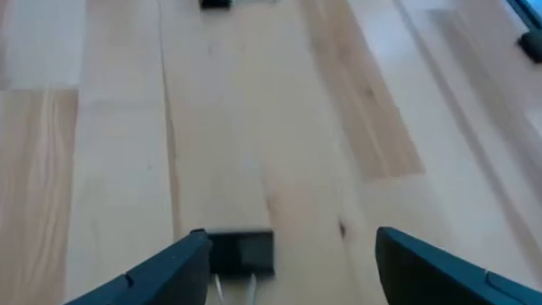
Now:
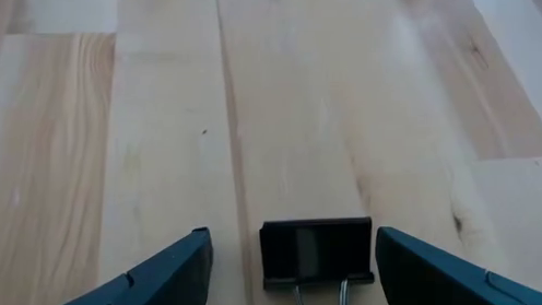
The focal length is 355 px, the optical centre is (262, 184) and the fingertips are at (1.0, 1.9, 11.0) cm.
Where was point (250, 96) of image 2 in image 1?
[186, 136]
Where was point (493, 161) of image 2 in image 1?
[375, 180]
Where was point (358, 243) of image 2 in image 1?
[266, 247]
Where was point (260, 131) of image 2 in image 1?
[193, 164]
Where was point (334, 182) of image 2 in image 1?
[248, 201]
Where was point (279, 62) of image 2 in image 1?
[210, 108]
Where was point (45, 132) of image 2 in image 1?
[22, 170]
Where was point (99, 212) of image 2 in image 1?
[66, 232]
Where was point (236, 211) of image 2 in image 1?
[172, 226]
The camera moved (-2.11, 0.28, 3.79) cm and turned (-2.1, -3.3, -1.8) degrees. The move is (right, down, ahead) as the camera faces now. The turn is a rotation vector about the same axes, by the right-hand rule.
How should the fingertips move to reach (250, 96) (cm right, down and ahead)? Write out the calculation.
Match in image 1: (186, 136)
Lens distortion: small
With the camera's turn undone = (186, 136) rotated by (2.1, 3.3, 1.8) degrees = (209, 121)
Disparity in x = 209 - 250 = -41 px
Pixels from centre = 209 - 262 = -53 px
Depth = (focal length * move right - pixels from centre * move ahead) / disparity = (355 * (-2.11) - (-53) * 3.79) / (-41) = (-749.05 - (-200.87)) / (-41) = -548.18 / (-41) = 13.4 cm
Right of the camera = (x - centre x) * depth / focal length = (250 - 262) * 13.4 / 355 = -0.5 cm
Down from the camera = (y - centre y) * depth / focal length = (96 - 184) * 13.4 / 355 = -3.3 cm
From the fingertips = (right, down, depth) - fingertips = (-0.5, -3.3, 13.4) - (1.0, 1.9, 11.0) = (-1.5, -5.2, 2.4) cm
Between the fingers? no
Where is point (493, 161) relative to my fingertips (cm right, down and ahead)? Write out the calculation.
Match in image 1: (375, 180)
Lens distortion: small
With the camera's turn undone = (375, 180) rotated by (2.1, 3.3, 1.8) degrees = (398, 171)
Disparity in x = 398 - 493 = -95 px
Pixels from centre = 398 - 262 = 136 px
Depth = (focal length * move right - pixels from centre * move ahead) / disparity = (355 * (-2.11) - 136 * 3.79) / (-95) = (-749.05 - 515.44) / (-95) = -1264.49 / (-95) = 13.3 cm
Right of the camera ≈ 8.8 cm
Down from the camera ≈ -0.9 cm
From the fingertips = (right, down, depth) - fingertips = (8.8, -0.9, 13.3) - (1.0, 1.9, 11.0) = (7.8, -2.8, 2.3) cm
Between the fingers? no
